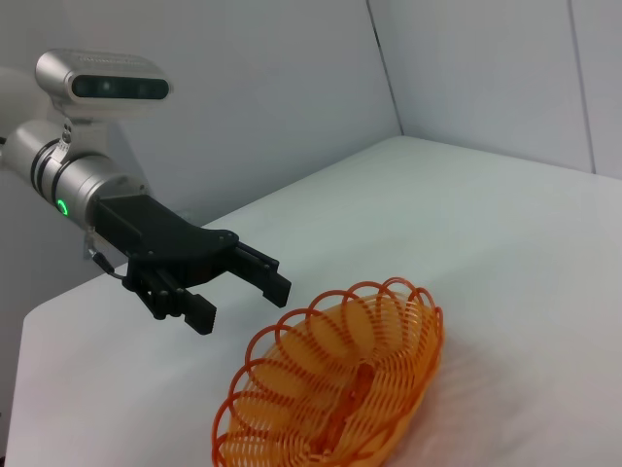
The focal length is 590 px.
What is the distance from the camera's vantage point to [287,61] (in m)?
0.87

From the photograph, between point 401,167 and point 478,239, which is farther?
point 401,167

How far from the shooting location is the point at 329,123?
920 millimetres

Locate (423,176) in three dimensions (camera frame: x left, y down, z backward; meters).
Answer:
(-0.131, -0.072, -0.728)

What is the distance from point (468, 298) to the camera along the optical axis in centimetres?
46.3

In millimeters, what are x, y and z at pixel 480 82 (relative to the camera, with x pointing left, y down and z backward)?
(-193, -181, -703)

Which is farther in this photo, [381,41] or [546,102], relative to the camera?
[381,41]

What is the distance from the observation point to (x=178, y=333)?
0.58 metres

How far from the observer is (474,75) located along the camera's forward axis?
2.324ft

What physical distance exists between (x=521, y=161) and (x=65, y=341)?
1.793ft

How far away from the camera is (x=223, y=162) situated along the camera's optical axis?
876 mm

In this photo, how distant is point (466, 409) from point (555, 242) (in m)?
0.20

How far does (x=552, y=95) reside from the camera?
1.972 ft

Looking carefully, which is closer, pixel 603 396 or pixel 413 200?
pixel 603 396

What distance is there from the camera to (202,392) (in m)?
0.47

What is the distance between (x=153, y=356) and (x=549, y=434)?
1.187 ft

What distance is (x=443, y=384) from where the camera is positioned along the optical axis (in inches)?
15.20

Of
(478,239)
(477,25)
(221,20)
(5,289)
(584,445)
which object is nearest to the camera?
(584,445)

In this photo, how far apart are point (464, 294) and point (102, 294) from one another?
471mm

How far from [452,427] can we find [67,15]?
2.258ft

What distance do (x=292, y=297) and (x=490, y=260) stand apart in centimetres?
18.6

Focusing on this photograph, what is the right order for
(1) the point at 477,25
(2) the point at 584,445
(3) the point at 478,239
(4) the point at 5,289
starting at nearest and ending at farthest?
(2) the point at 584,445 < (3) the point at 478,239 < (1) the point at 477,25 < (4) the point at 5,289

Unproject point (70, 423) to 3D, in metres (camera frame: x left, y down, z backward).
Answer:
(0.207, 0.158, -0.498)
